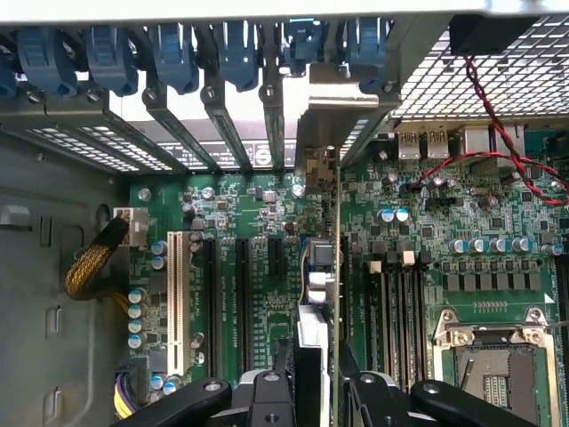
The camera is separated from the CPU socket located at (x=498, y=356) by 0.218 m.
Relative to the camera, point (x=500, y=229) sits at a depth of 0.226 m.
The range from the camera to the green motherboard located at (x=267, y=230) is 0.227 m.
